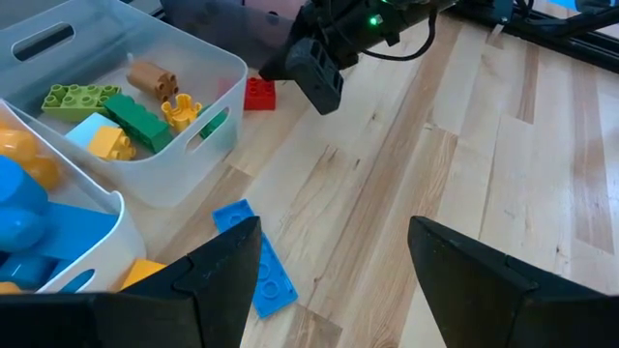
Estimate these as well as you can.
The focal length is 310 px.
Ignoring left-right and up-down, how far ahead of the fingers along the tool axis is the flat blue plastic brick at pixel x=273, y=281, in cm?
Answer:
10.9 cm.
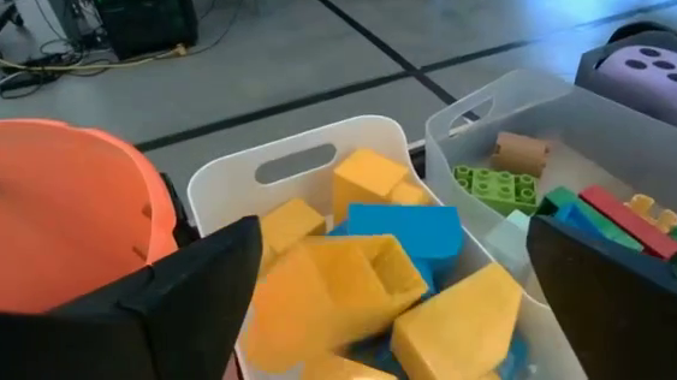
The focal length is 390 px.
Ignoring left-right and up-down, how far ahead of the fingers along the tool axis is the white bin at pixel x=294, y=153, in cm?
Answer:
14.0 cm.
